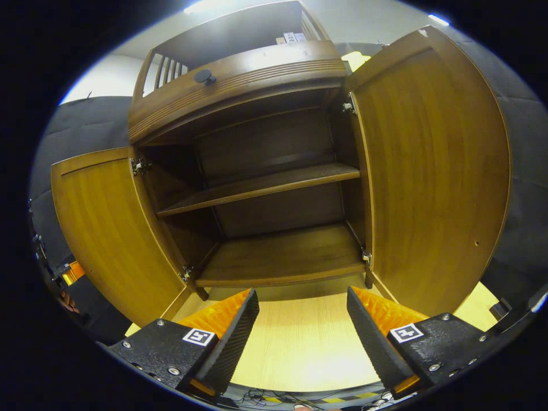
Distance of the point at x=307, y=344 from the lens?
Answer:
31.5 centimeters
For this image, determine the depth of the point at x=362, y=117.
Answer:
26.6 centimeters
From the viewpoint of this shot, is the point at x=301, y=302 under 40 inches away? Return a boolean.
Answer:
True
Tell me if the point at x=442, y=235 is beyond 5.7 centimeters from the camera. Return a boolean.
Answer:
True
